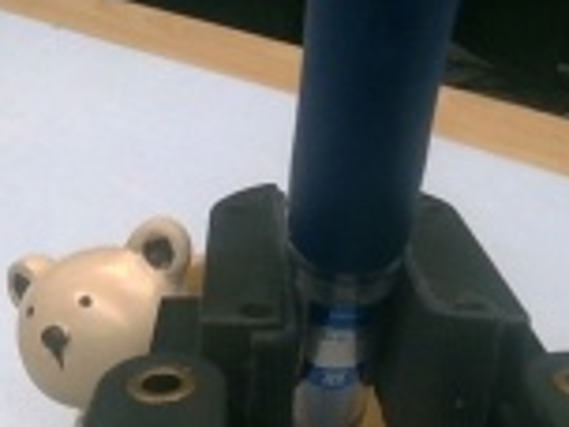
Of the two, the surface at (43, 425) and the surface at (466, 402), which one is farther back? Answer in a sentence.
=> Of the surface at (43, 425) and the surface at (466, 402), the more remote from the camera is the surface at (43, 425).
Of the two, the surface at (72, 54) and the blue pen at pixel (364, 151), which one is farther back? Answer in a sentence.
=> Of the surface at (72, 54) and the blue pen at pixel (364, 151), the more remote from the camera is the surface at (72, 54).
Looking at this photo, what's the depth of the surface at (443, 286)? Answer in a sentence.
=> From the viewpoint of this photo, the surface at (443, 286) is 0.082 m away.
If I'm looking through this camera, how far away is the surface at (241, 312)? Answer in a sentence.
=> The distance between the lens and the surface at (241, 312) is 0.077 m.
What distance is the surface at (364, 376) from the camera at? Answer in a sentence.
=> Measured from the camera, the surface at (364, 376) is 0.096 m away.
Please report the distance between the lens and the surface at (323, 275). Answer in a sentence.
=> The image puts the surface at (323, 275) at a depth of 0.088 m.
